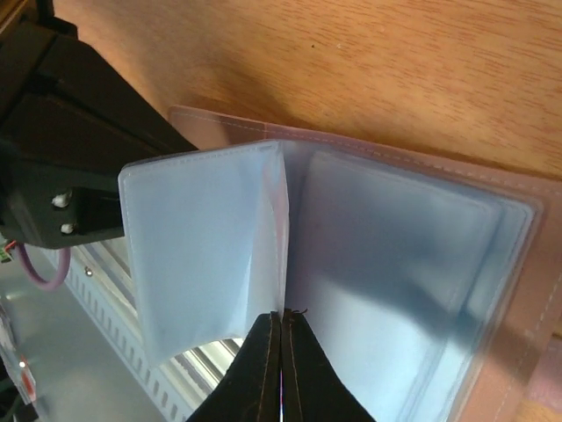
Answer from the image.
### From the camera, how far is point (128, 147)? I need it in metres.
0.104 metres.

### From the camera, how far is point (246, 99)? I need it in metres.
0.142 metres.

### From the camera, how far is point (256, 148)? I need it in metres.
0.116 metres.

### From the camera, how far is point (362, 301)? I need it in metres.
0.122 metres.

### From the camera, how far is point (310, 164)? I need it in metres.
0.125 metres.

